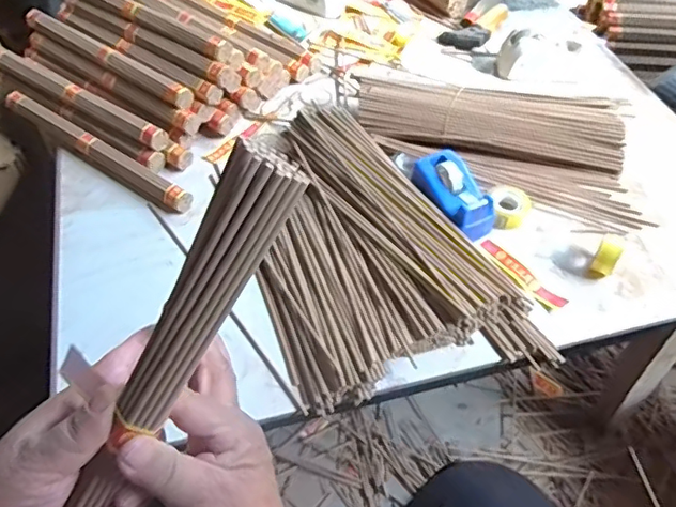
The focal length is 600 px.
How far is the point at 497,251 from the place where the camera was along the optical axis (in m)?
0.645

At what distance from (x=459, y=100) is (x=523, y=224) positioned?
16.8 centimetres

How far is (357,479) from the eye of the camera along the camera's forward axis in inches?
36.19

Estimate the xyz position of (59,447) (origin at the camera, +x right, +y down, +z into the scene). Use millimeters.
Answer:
(-130, 91, 278)

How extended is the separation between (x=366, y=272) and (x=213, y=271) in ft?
1.187

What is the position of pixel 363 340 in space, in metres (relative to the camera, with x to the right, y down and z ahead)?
(0.023, 0.080, 0.550)

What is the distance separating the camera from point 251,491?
0.985 feet

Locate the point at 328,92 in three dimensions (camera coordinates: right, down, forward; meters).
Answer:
(-0.013, -0.221, 0.823)

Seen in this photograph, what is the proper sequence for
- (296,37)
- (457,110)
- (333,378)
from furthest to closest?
(296,37)
(457,110)
(333,378)

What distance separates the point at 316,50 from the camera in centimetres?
87.2

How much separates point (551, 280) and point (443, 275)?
128 millimetres

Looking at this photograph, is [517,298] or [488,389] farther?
[488,389]

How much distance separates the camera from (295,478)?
0.927 m

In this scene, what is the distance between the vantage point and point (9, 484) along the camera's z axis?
274 millimetres

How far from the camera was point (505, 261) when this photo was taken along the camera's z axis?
638mm

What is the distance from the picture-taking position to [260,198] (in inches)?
9.22

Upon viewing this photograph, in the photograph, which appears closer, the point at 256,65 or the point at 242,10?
the point at 256,65

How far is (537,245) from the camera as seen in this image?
0.654 m

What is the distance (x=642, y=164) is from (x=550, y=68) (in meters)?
0.183

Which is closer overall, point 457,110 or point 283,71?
point 457,110

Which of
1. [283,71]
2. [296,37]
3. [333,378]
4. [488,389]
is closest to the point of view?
[333,378]

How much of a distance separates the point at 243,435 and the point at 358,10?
0.794m

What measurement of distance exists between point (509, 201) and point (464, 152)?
94mm
